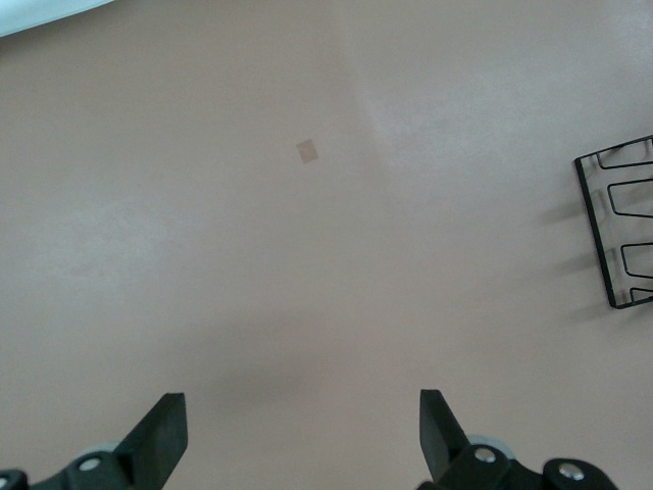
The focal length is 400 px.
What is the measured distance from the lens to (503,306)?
0.575 meters

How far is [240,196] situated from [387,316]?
0.912ft

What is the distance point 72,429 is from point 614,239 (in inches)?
34.00

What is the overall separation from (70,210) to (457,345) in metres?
0.610

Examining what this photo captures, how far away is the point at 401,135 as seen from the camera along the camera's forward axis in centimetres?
56.2

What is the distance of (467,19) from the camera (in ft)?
1.792

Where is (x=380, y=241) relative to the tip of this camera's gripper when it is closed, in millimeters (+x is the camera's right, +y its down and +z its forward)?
(83, -74, 410)

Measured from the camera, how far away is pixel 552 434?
1.919 ft

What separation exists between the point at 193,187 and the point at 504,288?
477mm

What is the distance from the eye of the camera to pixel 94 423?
611 mm

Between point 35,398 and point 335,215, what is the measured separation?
547 millimetres

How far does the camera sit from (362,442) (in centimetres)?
59.7

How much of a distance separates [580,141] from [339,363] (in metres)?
0.470

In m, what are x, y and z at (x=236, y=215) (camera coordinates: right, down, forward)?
(-0.137, -0.049, 0.579)

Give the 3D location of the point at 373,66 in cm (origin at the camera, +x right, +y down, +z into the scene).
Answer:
(6.2, -25.8, 55.6)

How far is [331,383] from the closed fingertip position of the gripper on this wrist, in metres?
0.450

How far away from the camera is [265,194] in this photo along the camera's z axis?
0.575 meters

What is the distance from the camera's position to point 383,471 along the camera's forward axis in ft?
1.966

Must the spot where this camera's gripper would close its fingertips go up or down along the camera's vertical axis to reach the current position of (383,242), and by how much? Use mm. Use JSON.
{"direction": "up", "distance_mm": 72}

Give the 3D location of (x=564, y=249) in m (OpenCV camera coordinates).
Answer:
(0.338, 0.000, 0.565)

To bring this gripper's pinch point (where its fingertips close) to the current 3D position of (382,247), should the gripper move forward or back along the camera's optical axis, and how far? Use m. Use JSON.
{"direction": "forward", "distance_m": 0.411}

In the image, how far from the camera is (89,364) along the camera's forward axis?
60.5cm

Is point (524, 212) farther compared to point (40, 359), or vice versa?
point (40, 359)
